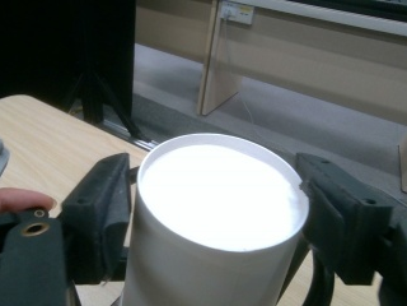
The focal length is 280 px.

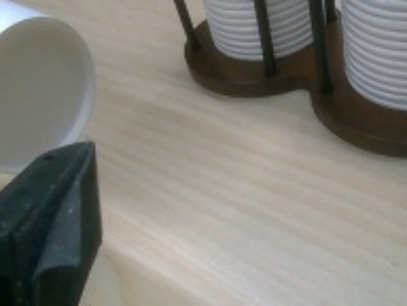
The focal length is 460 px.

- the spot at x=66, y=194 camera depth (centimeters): 8.2
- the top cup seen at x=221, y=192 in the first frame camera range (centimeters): 8.2
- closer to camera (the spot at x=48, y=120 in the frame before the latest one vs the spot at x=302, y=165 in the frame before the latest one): spot at x=302, y=165 in the frame before the latest one
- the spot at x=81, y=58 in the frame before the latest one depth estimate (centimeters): 122.8
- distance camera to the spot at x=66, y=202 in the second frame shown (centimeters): 8.1
